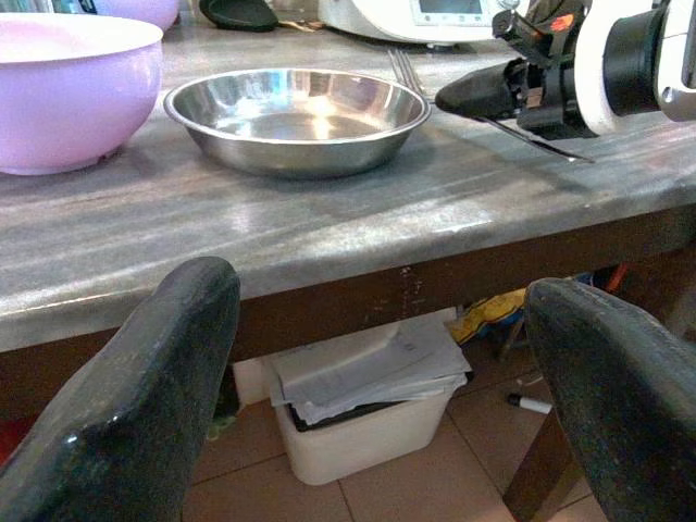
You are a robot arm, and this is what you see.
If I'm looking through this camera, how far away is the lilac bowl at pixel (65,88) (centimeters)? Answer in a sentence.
In camera coordinates, the lilac bowl at pixel (65,88) has a depth of 18.8 cm.
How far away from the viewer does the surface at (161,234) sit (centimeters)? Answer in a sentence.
Along the camera's viewing axis, the surface at (161,234) is 19.6 cm out.
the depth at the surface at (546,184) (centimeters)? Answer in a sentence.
From the lens, the surface at (546,184) is about 25.0 cm away.
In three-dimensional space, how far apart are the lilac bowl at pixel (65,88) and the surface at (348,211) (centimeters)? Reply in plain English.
Straight-line distance, the lilac bowl at pixel (65,88) to the surface at (348,211): 13.5 cm.
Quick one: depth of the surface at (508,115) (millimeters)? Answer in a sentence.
The surface at (508,115) lies at roughly 280 mm from the camera.
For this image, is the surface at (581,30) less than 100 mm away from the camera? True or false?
False
